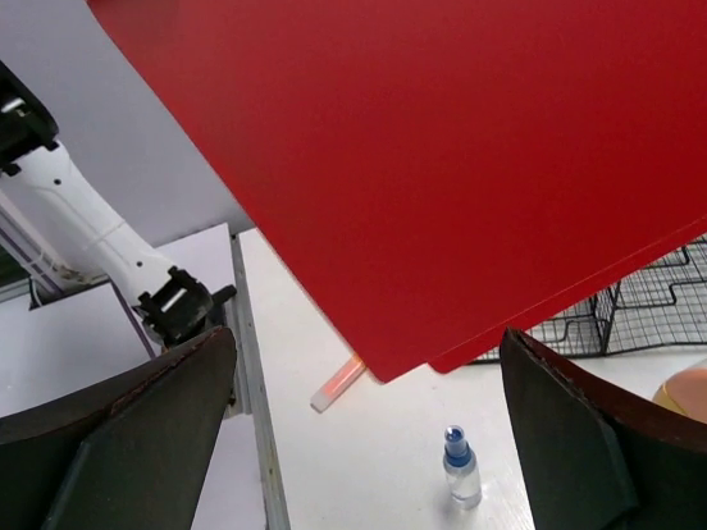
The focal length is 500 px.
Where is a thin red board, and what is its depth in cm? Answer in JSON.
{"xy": [461, 147], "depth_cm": 18.0}
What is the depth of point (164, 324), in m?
0.612
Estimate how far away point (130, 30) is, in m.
0.222
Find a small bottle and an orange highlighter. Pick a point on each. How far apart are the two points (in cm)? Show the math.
Small bottle: pixel (459, 457), depth ~ 44.2 cm
Orange highlighter: pixel (340, 380), depth ~ 63.3 cm
Gap in the image plane ~ 12.8 cm
Depth gap = 63.3 - 44.2 = 19.1 cm
Straight-line distance = sqrt(gap in the image plane**2 + depth gap**2) = sqrt(12.8**2 + 19.1**2) = 23.0 cm
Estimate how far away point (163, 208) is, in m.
0.885
